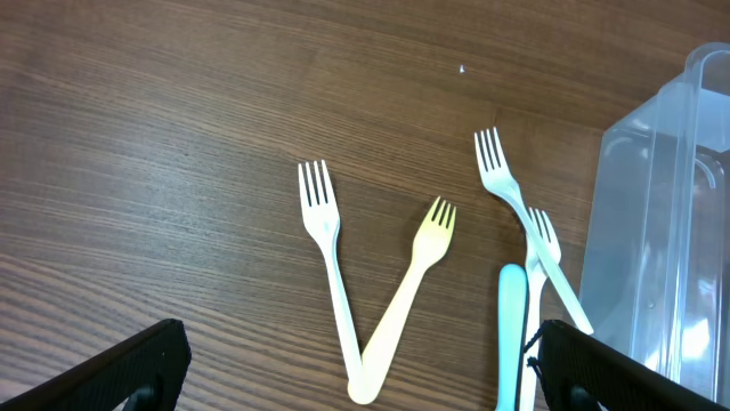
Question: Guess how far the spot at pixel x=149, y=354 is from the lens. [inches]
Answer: approximately 3.1 inches

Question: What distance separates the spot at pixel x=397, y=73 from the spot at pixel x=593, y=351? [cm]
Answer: approximately 28.2 centimeters

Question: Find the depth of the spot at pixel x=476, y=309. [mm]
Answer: approximately 277 millimeters

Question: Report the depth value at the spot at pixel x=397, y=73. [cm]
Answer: approximately 31.6 centimeters

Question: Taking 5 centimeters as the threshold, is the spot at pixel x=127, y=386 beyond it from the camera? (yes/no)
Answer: yes

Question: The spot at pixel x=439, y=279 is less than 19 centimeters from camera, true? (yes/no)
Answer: no

